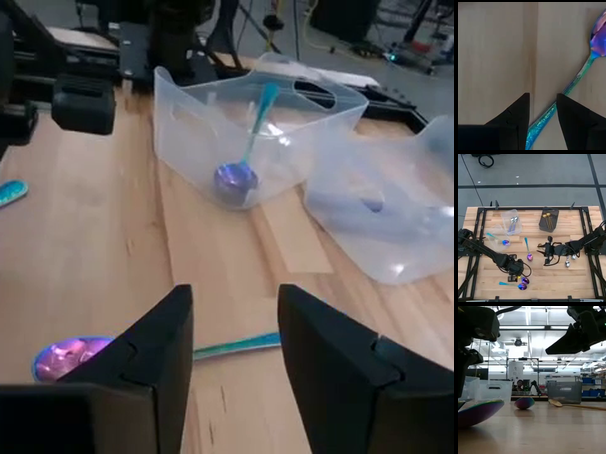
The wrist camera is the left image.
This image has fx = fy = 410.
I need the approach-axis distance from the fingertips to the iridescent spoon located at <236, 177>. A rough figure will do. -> Roughly 0.25 m ahead of the tips.
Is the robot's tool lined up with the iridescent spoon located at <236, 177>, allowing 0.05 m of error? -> Yes.
